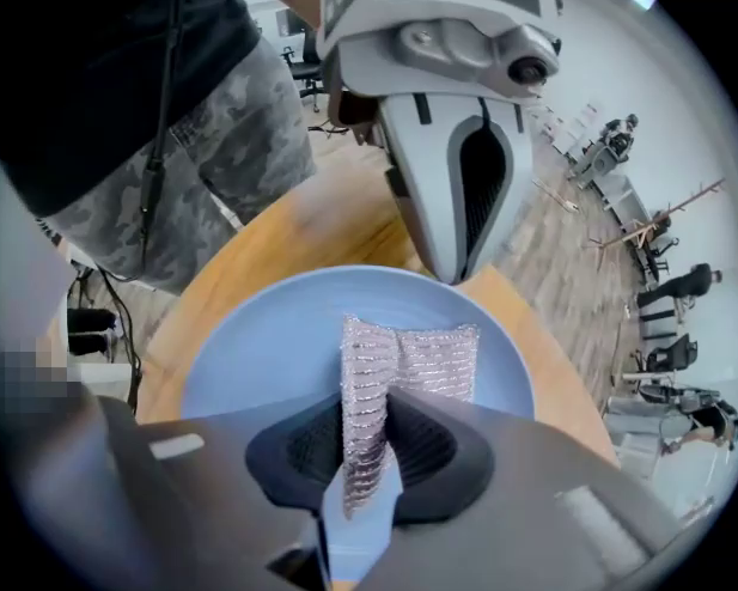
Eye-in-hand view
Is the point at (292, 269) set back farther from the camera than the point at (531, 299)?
no
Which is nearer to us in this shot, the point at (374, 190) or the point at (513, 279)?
point at (374, 190)
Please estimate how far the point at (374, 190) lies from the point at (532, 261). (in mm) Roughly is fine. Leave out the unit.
1552
